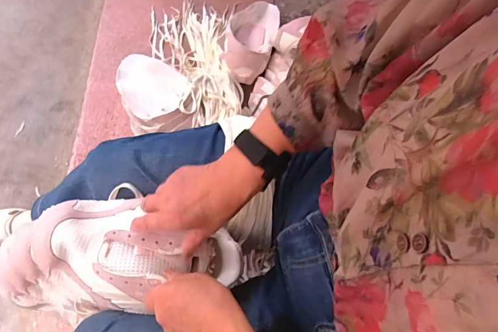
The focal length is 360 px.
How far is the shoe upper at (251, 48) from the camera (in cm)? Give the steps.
Edge pixels: (264, 1), (239, 82)
Actual span ~ 23.9 cm
Span in the image = sqrt((264 - 239)**2 + (82 - 1)**2) = 85 px
Distance = focal length * actual span / span in the image = 360 * 23.9 / 85 = 101.2 cm
